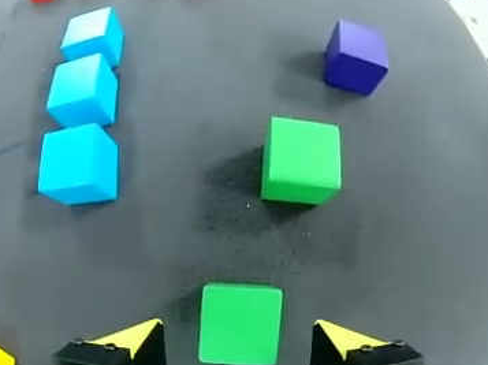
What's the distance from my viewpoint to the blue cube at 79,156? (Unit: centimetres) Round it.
11 centimetres

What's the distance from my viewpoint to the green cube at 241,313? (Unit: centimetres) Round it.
10 centimetres

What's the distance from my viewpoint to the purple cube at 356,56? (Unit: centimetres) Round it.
13 centimetres

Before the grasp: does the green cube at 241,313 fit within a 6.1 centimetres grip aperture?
Yes

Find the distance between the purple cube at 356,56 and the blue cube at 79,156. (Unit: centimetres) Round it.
14 centimetres

